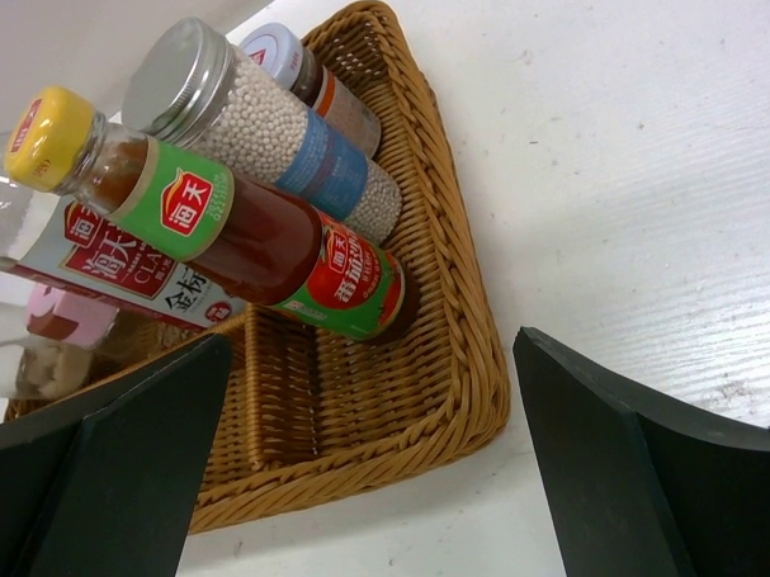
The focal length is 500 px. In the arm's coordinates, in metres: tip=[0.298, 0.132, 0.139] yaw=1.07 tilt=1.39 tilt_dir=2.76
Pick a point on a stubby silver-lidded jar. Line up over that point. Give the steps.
Stubby silver-lidded jar: at (198, 94)
Where the gripper would land: (459, 384)
Gap right in the image ≈ -0.059 m
Gap up in the image ≈ 0.107 m
Image right, in the arm's axes = (cos(yaw), sin(yaw)) = (cos(1.07), sin(1.07)) = (0.480, 0.877)
Image up, in the arm's axes = (-sin(yaw), cos(yaw)) = (-0.877, 0.480)
Move = gap right × image right + gap up × image up = -0.059 × (0.480, 0.877) + 0.107 × (-0.877, 0.480) = (-0.122, 0.000) m
Target = tip + move = (0.298, 0.132) + (-0.122, 0.000) = (0.176, 0.132) m
Distance to move = √((-0.122)² + 0.000²) = 0.122 m
Lined up already (within 0.02 m)? 0.122 ≥ 0.02, so no
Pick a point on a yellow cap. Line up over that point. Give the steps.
Yellow cap: at (48, 138)
Where the gripper would land: (459, 384)
Gap right in the image ≈ -0.061 m
Gap up in the image ≈ 0.052 m
Image right, in the arm's axes = (cos(yaw), sin(yaw)) = (cos(1.07), sin(1.07)) = (0.480, 0.877)
Image up, in the arm's axes = (-sin(yaw), cos(yaw)) = (-0.877, 0.480)
Move = gap right × image right + gap up × image up = -0.061 × (0.480, 0.877) + 0.052 × (-0.877, 0.480) = (-0.075, -0.029) m
Target = tip + move = (0.298, 0.132) + (-0.075, -0.029) = (0.223, 0.103) m
Distance to move = √((-0.075)² + (-0.029)²) = 0.080 m
Lined up already (within 0.02 m)? 0.080 ≥ 0.02, so no
